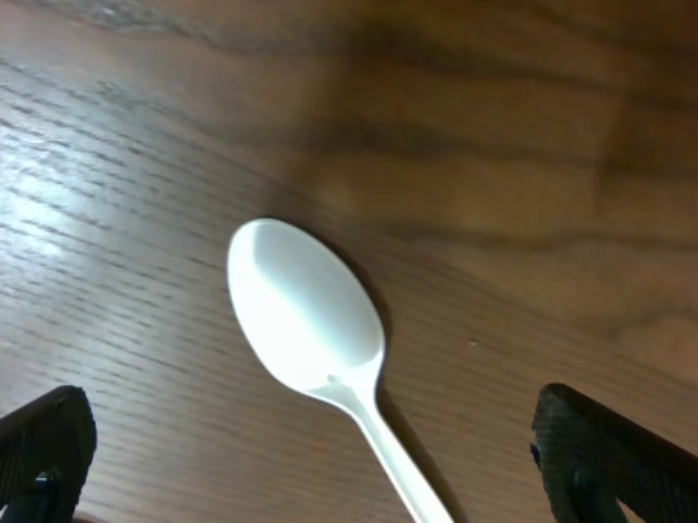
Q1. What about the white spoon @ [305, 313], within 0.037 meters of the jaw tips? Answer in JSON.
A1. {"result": false}

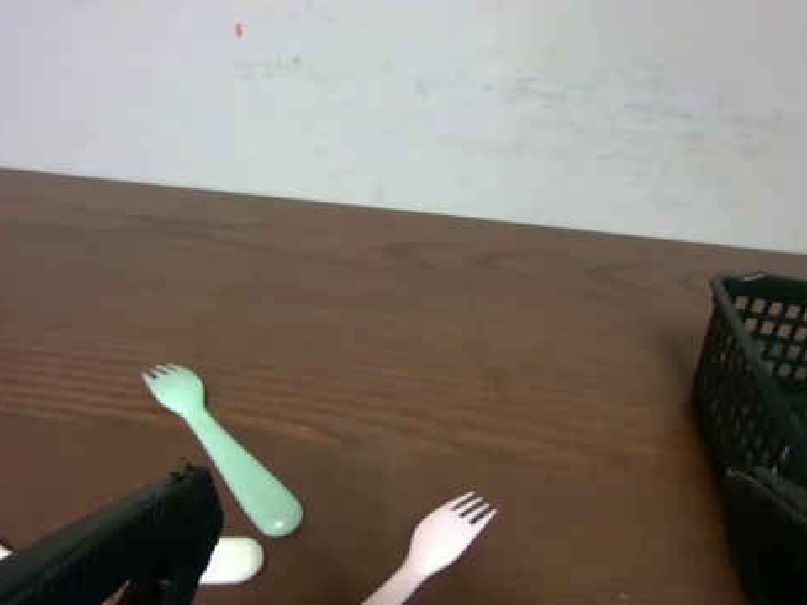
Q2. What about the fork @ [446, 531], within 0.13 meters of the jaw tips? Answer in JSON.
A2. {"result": false}

